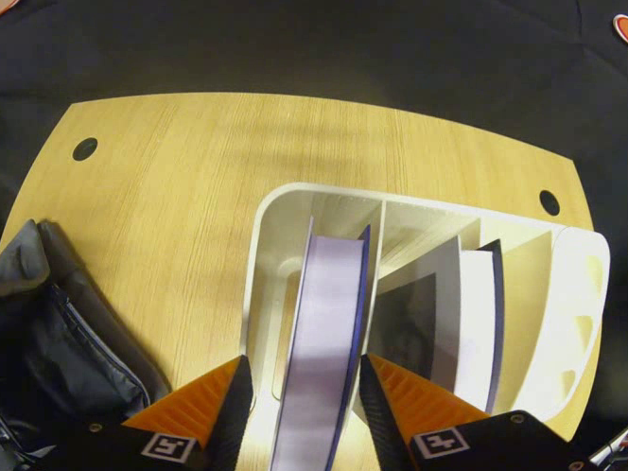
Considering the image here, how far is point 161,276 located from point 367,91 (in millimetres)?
446

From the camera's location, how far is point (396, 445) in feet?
0.229

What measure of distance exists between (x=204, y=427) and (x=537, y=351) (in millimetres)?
266

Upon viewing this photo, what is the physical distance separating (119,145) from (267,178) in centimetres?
28.6

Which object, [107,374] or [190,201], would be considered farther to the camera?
[190,201]

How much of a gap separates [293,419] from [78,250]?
41.4 cm

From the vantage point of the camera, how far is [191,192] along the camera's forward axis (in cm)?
40.2

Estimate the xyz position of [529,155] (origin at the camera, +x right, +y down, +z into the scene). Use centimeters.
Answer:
(44.0, -18.4, 48.4)

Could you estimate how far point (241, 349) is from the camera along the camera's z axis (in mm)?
189

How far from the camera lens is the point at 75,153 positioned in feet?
1.383

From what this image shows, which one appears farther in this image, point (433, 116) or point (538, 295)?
point (433, 116)

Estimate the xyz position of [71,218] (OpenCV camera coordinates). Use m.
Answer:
(-0.387, -0.032, 0.373)

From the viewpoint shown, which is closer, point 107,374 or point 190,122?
point 107,374

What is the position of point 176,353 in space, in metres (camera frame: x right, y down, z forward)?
(-0.166, 0.163, 0.318)

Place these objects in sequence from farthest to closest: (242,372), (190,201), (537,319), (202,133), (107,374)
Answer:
(202,133), (190,201), (107,374), (537,319), (242,372)

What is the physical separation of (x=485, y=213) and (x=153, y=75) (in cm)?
53.7

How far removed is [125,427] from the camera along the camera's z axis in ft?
0.206

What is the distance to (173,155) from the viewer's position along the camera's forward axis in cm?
42.5

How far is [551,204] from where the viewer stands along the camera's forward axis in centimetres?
44.4

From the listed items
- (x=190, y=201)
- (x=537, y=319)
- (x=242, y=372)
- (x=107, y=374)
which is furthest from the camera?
(x=190, y=201)

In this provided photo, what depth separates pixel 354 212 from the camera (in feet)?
0.766

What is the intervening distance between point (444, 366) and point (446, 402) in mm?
49

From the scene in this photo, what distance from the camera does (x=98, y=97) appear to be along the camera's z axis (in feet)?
1.477
